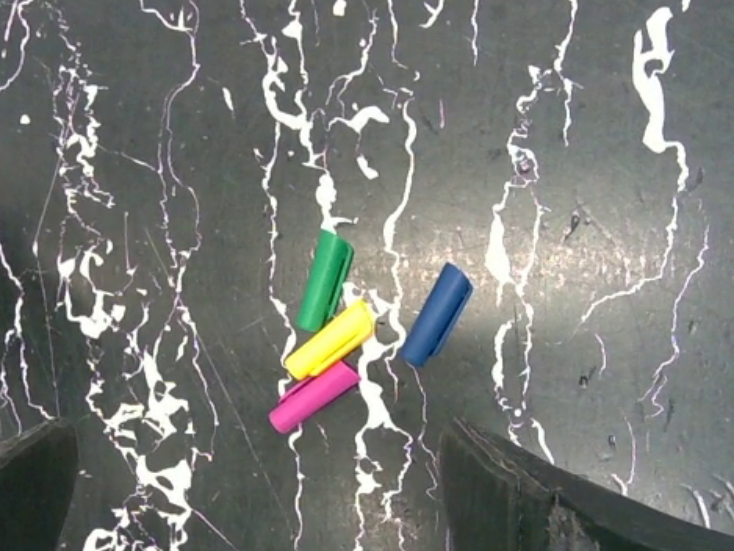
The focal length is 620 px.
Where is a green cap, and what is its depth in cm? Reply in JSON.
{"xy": [332, 257], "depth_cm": 25.1}
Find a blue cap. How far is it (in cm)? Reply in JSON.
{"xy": [451, 291], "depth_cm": 24.1}
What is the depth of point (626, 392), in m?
0.238
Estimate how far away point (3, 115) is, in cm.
29.4
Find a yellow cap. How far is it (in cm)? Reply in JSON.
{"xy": [349, 327], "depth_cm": 25.1}
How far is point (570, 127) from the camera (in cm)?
23.6
